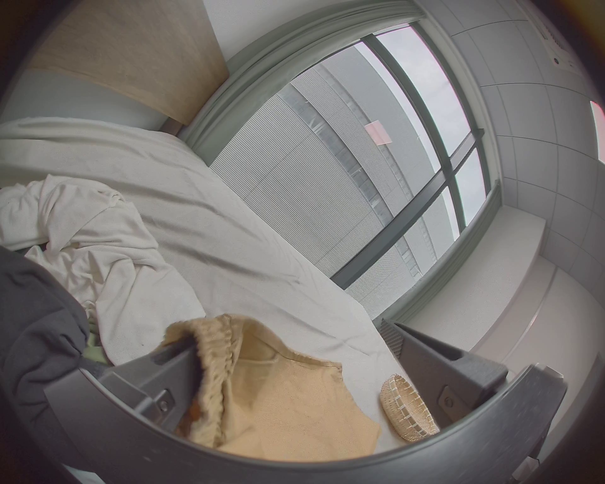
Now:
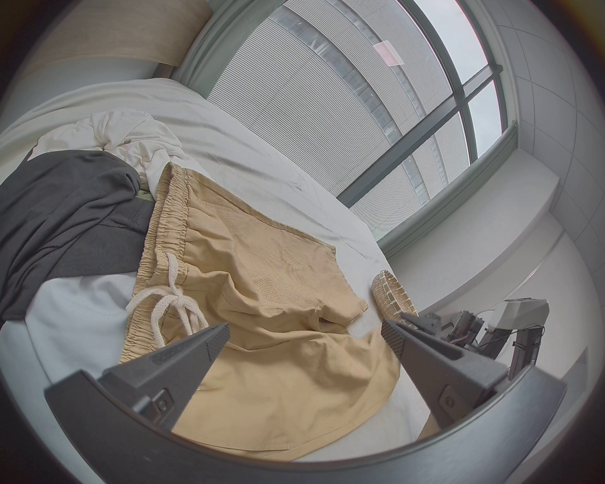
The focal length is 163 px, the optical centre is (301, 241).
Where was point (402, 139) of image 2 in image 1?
[393, 221]
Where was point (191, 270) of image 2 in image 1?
out of view
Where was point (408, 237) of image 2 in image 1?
[403, 314]
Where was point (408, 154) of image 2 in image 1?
[400, 236]
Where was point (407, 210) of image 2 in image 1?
[401, 287]
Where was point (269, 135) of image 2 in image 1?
[267, 213]
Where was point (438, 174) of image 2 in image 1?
[430, 249]
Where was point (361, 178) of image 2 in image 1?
[355, 259]
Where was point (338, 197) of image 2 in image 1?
[333, 277]
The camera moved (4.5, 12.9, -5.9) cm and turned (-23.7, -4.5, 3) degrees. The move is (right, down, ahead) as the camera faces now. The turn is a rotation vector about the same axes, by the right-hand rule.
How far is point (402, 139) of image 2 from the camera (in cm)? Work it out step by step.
In image 1: (393, 221)
Lens distortion: too large to triangulate
Estimated depth ≈ 113.9 cm
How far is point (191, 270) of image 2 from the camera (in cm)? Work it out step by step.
In image 1: out of view, so can't triangulate
Estimated depth ≈ 13.0 cm
